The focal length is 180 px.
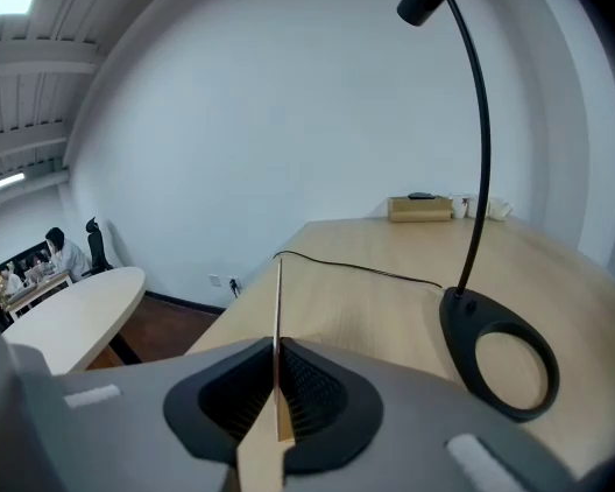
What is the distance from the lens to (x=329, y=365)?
0.070 metres

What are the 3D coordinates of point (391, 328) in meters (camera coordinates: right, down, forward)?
(0.127, 0.120, 0.238)

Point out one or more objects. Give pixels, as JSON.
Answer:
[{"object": "card stand", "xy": [277, 294]}]

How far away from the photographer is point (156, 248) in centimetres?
123.0

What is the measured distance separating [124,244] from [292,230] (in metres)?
2.042

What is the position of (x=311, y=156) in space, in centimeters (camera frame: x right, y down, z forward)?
(2.4, -39.3, 73.8)

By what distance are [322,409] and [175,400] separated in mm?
58

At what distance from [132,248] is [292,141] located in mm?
1979

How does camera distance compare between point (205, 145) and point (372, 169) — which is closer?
point (372, 169)

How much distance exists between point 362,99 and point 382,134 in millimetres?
165

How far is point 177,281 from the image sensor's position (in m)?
1.318

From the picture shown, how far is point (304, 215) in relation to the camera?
0.851 meters

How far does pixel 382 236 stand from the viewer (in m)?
0.561

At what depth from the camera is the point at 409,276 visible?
1.127 ft

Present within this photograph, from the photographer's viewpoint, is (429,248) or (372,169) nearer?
(429,248)

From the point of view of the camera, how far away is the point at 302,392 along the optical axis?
7.2 centimetres

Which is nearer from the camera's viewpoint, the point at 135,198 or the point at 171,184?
the point at 171,184

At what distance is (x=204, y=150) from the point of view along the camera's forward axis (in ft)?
2.664
